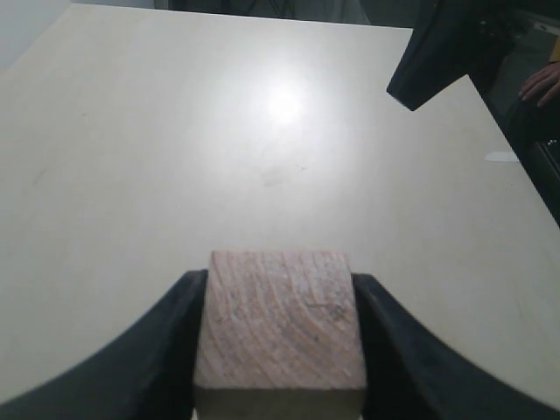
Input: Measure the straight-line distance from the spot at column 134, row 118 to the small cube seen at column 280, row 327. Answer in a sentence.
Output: Between the spot at column 134, row 118 and the small cube seen at column 280, row 327, the distance is 50.2 centimetres.
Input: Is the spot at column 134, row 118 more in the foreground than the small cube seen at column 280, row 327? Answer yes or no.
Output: no
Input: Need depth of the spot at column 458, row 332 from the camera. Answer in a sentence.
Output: In this image, the depth of the spot at column 458, row 332 is roughly 36.4 centimetres.
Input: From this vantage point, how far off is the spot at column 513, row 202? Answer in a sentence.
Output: Looking through the camera, the spot at column 513, row 202 is about 48.6 centimetres away.
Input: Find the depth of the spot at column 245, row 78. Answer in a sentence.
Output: From the lens, the spot at column 245, row 78 is about 64.3 centimetres away.
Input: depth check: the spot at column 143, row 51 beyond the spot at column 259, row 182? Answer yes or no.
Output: yes
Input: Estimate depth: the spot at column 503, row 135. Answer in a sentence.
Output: The spot at column 503, row 135 sits 58.3 centimetres from the camera.
